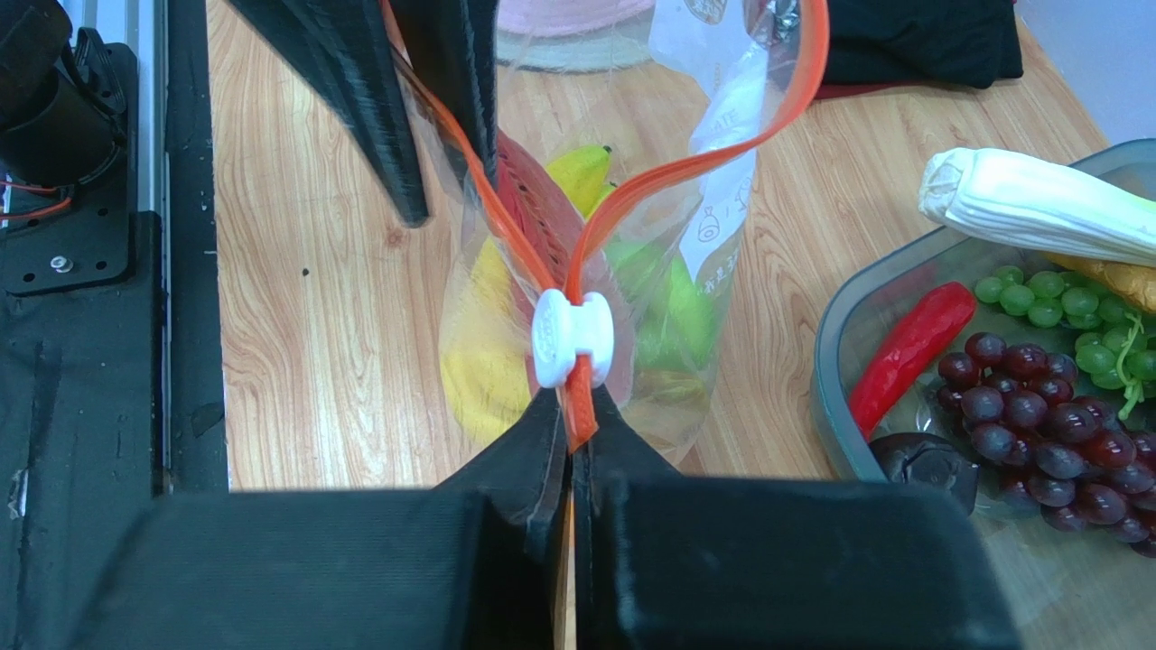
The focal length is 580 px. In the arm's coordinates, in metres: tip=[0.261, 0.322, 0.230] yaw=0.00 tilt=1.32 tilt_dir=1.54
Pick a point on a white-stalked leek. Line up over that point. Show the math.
White-stalked leek: at (1030, 204)
Where the gripper would land: (568, 389)
Offset right in the picture ≈ 0.246 m
Offset up in the picture ≈ 0.132 m
Picture right, in the arm's axes = (cos(yaw), sin(yaw)) = (cos(0.00), sin(0.00)) = (1.000, 0.000)
Picture up, in the arm's axes = (-sin(yaw), cos(yaw)) = (0.000, 1.000)
Move = offset right × picture right + offset up × picture up = 0.246 × (1.000, 0.000) + 0.132 × (0.000, 1.000) = (0.246, 0.132) m
New position = tip + move = (0.261, 0.322) + (0.246, 0.132) = (0.507, 0.454) m
Distance to move = √(0.246² + 0.132²) = 0.279 m
Already lined up (within 0.02 m)? 0.279 ≥ 0.02, so no
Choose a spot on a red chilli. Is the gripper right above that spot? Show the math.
Red chilli: at (908, 353)
Where the gripper would land: (568, 389)
Offset right in the picture ≈ 0.237 m
Offset up in the picture ≈ 0.090 m
Picture right, in the arm's axes = (cos(yaw), sin(yaw)) = (cos(0.00), sin(0.00)) = (1.000, 0.000)
Picture up, in the arm's axes = (-sin(yaw), cos(yaw)) = (0.000, 1.000)
Move = offset right × picture right + offset up × picture up = 0.237 × (1.000, 0.000) + 0.090 × (0.000, 1.000) = (0.237, 0.090) m
New position = tip + move = (0.261, 0.322) + (0.237, 0.090) = (0.498, 0.412) m
Distance to move = √(0.237² + 0.090²) = 0.254 m
Lined up (within 0.02 m)? 0.254 ≥ 0.02, so no
